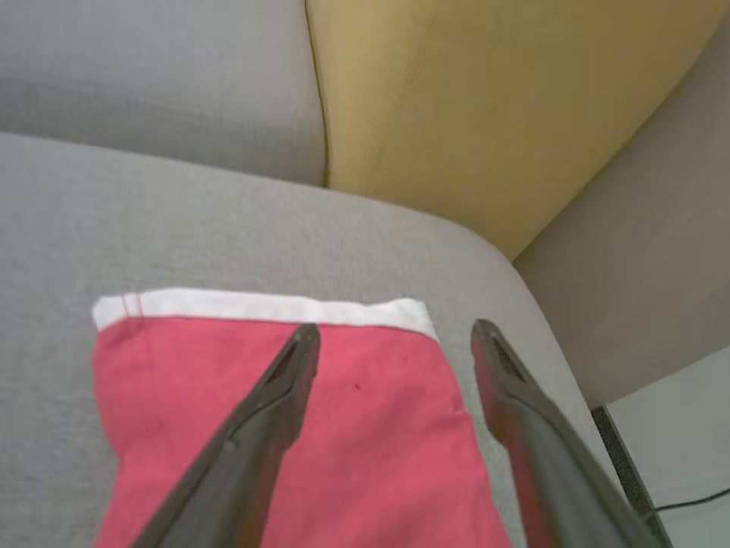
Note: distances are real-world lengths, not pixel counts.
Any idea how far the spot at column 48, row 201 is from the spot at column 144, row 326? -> 13.3 cm
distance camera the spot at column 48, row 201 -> 22.6 cm
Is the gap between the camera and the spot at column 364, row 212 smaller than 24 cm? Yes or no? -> no
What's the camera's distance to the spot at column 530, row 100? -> 35.3 cm
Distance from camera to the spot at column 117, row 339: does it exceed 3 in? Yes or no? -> yes
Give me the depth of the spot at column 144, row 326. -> 15.5 cm
